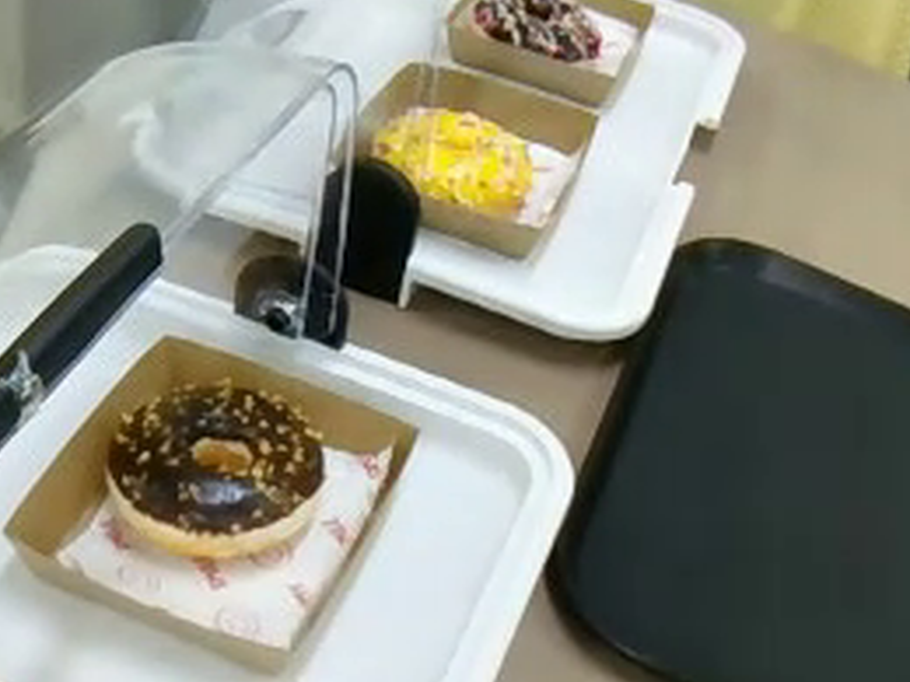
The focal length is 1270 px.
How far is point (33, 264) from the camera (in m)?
0.38
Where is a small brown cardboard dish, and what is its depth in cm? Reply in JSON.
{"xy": [64, 498], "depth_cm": 52.3}
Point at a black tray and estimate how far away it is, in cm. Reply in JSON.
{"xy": [813, 533], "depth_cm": 58.9}
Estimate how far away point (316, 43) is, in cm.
53.1
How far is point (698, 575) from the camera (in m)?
0.56
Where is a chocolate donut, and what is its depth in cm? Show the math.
Location: (215, 463)
Edge pixels: (106, 470), (323, 470)
Apparent size = 323 − 106 = 217 px
Physical size ≈ 9.2 cm
Depth = focal length × physical size ÷ apparent size = 1270 × 9.2 ÷ 217 = 53.8 cm
